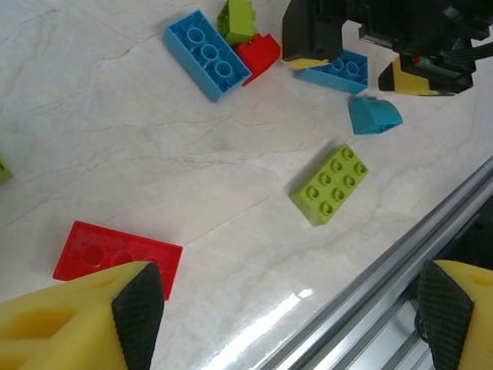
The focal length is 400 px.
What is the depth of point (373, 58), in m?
0.397
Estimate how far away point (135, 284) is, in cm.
7.9
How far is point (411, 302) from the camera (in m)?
0.333
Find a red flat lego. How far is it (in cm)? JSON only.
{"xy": [118, 253], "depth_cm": 22.5}
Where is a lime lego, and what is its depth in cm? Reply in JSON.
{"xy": [329, 185], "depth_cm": 30.4}
